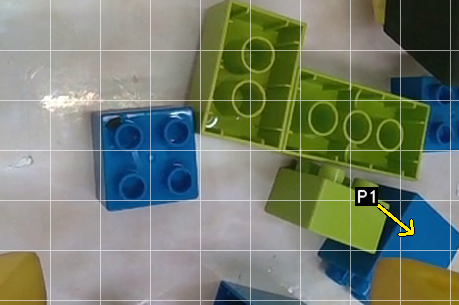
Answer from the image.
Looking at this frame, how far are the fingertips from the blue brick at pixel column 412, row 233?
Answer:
13.2 cm
